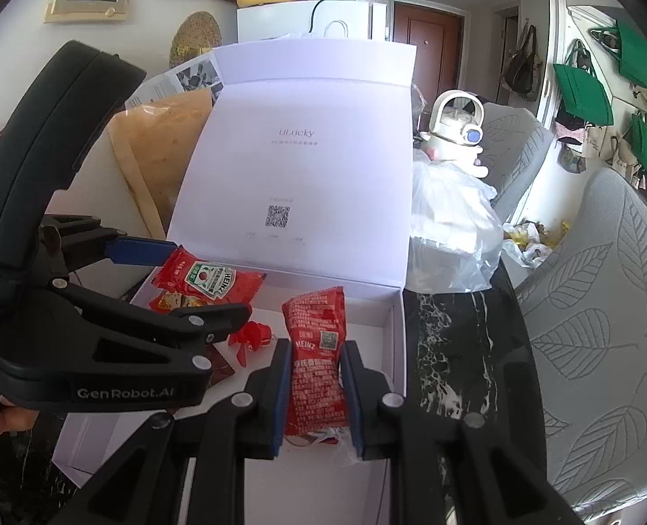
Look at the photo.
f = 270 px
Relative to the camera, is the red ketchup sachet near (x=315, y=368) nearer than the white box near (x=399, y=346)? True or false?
true

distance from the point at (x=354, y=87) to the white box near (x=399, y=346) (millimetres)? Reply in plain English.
~262 millimeters

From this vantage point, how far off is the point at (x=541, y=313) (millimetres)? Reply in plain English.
Estimated at 309 millimeters.

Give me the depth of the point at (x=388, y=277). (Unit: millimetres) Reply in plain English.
214 millimeters from the camera.

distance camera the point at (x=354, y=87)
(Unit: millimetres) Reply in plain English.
Estimated at 255 millimeters.

